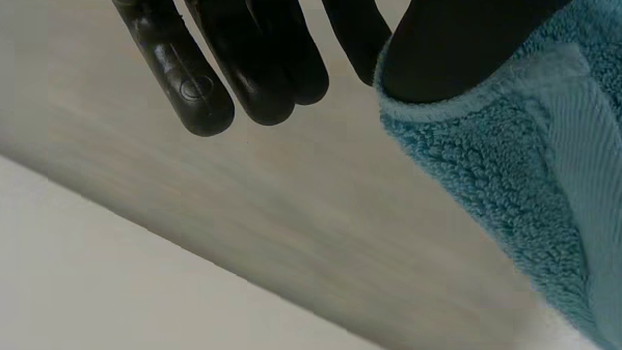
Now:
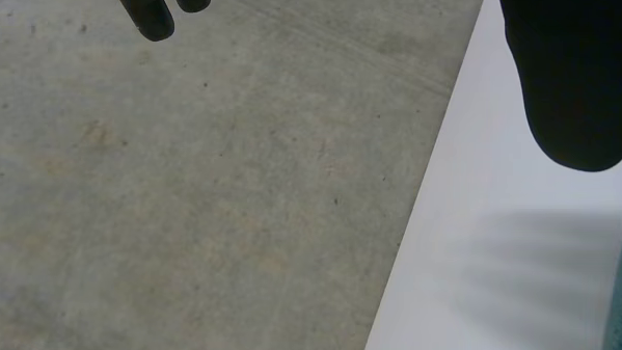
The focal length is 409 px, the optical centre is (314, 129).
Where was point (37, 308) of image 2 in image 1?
[290, 210]
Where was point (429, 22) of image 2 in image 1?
out of view
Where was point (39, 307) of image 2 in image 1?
[292, 209]
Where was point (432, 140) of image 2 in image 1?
out of view
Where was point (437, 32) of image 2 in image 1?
out of view
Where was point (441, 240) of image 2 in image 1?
out of view
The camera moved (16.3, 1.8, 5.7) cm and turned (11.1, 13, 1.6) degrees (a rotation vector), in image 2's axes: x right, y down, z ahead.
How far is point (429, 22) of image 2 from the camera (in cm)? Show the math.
Match in image 1: out of view, so can't triangulate
Estimated depth ≈ 60.6 cm
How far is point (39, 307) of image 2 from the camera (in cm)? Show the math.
Match in image 1: (292, 209)
Lens distortion: small
Corrected for the turn = (292, 209) rotated by (-11.1, -13, -1.6) degrees = (195, 303)
Parallax in x = 195 − 39 = 156 px
Pixels from centre = 195 − 314 = -119 px
Depth = (focal length × move right − pixels from centre × move ahead) / parallax = (409 × 16.3 − (-119) × 5.7) / 156 = (6666.7 − (-678.3)) / 156 = 7345 / 156 = 47.1 cm
